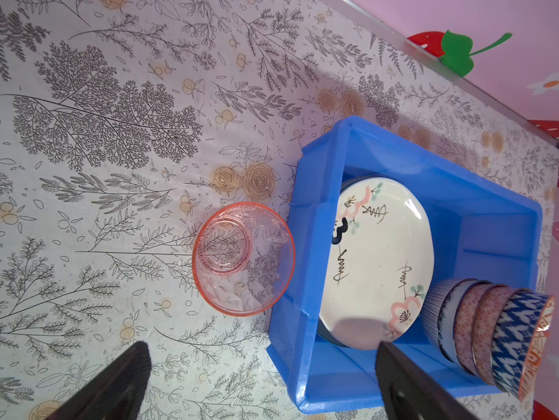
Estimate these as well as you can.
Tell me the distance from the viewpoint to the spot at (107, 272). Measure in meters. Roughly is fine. 0.22 m.
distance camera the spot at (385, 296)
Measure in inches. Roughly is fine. 13 in.
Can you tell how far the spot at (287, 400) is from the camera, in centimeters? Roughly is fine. 30 cm.
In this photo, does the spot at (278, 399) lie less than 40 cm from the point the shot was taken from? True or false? True.
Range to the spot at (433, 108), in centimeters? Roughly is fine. 42 cm.
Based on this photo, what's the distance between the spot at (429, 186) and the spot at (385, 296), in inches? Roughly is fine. 6 in.
